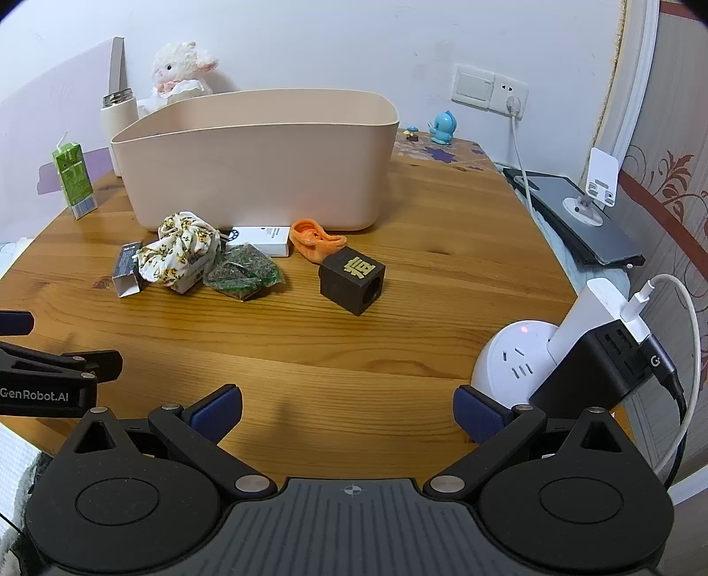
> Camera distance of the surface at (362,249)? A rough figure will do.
31 centimetres.
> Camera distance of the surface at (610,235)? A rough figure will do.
50 centimetres.
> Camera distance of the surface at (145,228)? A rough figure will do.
31 centimetres.
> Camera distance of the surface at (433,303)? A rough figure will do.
27 centimetres.
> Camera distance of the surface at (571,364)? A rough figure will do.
13 centimetres.
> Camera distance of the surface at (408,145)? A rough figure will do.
56 centimetres.
